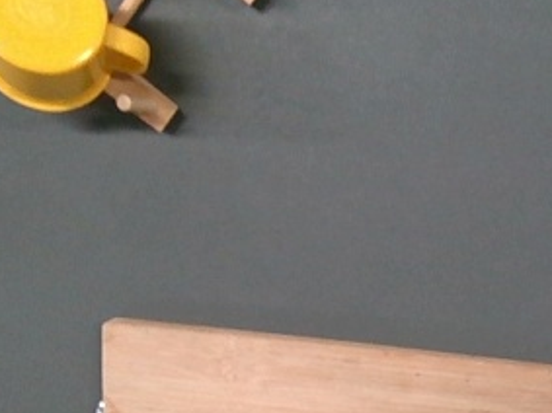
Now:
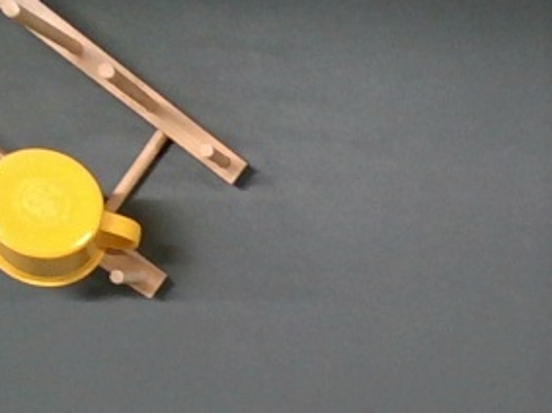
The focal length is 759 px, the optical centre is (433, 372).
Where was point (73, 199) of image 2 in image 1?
[73, 6]
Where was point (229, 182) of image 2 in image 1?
[247, 2]
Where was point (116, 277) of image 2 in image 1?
[122, 103]
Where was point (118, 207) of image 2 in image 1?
[124, 24]
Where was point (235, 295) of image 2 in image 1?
[252, 132]
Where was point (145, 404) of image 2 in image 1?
[155, 248]
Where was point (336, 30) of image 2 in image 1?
out of view
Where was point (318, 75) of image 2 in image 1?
out of view
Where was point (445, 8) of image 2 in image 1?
out of view
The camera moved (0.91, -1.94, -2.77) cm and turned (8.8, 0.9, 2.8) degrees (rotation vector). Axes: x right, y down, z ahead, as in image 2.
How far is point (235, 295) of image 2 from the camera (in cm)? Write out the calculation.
Match in image 1: (252, 132)
Lens distortion: small
Corrected for the turn = (252, 132) rotated by (-8.8, -0.9, -2.8) degrees = (237, 263)
Shift in y = 263 - 295 = -32 px
Pixels from centre = 263 - 372 = -109 px
Depth = (focal length * move down - pixels from centre * move ahead) / shift = (759 * (-1.94) - (-109) * (-2.77)) / (-32) = (-1472.46 - 301.93) / (-32) = -1774.39 / (-32) = 55.4 cm
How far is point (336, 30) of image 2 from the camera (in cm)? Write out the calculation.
Match in image 1: out of view, so can't triangulate
Depth: about 53.4 cm
